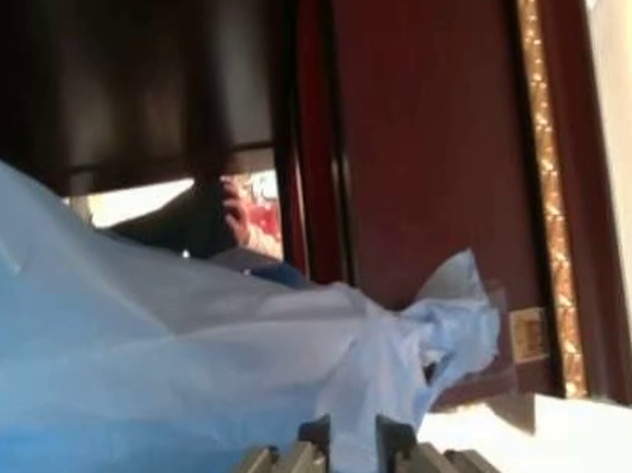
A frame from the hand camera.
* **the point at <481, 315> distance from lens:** 288 millimetres
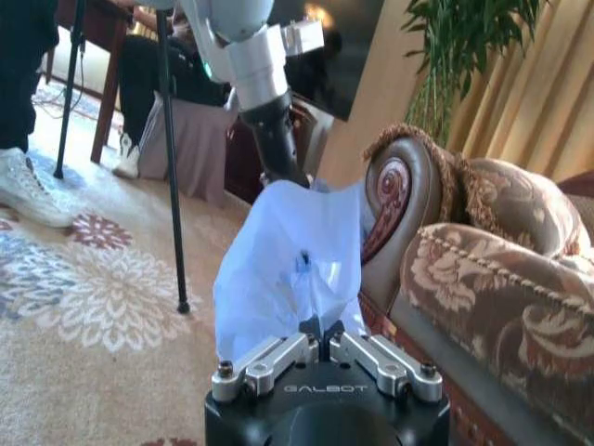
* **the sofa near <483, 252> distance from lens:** 725 millimetres
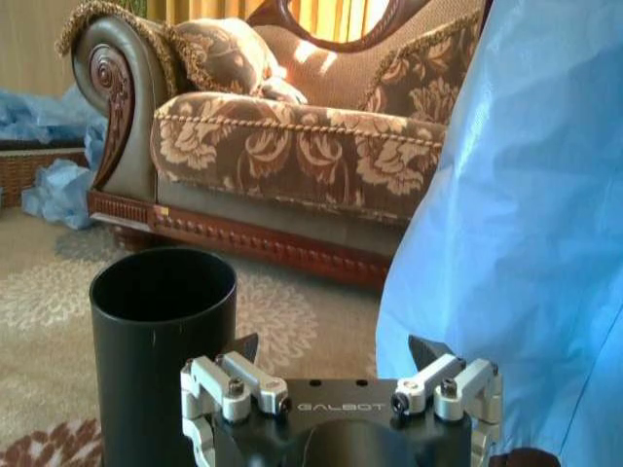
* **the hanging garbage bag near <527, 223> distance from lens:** 212 millimetres
